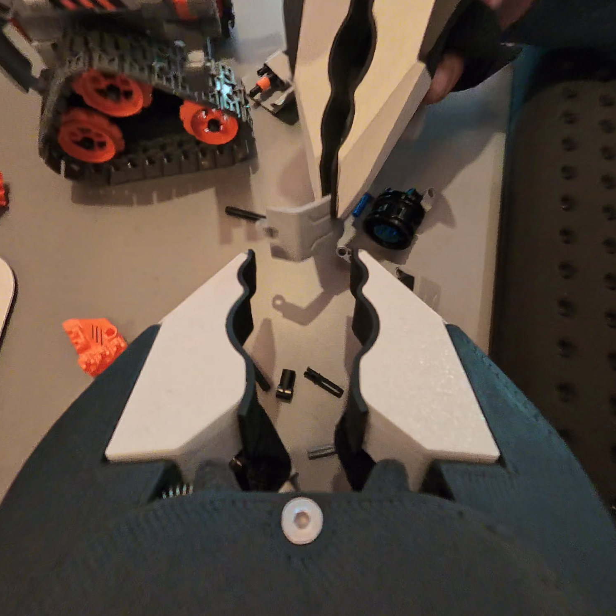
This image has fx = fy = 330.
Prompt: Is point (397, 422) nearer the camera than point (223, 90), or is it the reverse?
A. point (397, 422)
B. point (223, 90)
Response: A

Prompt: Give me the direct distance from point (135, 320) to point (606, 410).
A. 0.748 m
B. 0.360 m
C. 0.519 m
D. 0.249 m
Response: D

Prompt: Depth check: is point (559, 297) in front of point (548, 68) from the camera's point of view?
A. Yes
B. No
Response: A

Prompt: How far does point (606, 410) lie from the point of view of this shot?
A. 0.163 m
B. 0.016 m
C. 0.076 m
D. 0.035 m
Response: A

